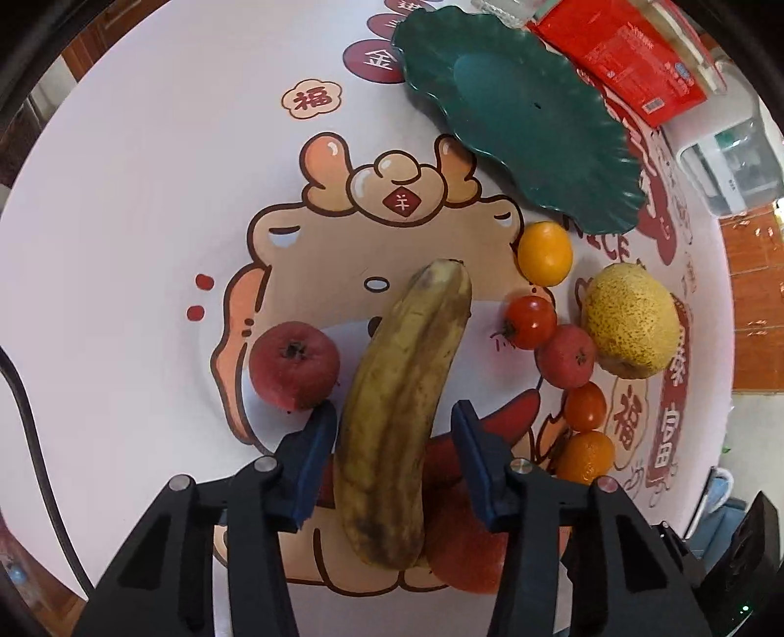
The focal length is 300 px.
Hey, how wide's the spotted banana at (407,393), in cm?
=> Approx. 3.3 centimeters.
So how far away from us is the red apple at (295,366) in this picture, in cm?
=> Approx. 9.9 centimeters.
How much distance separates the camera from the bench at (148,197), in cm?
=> Approx. 10.8 centimeters.
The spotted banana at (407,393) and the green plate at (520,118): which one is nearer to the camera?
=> The spotted banana.
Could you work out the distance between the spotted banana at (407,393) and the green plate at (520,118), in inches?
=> Approx. 8.1 inches.
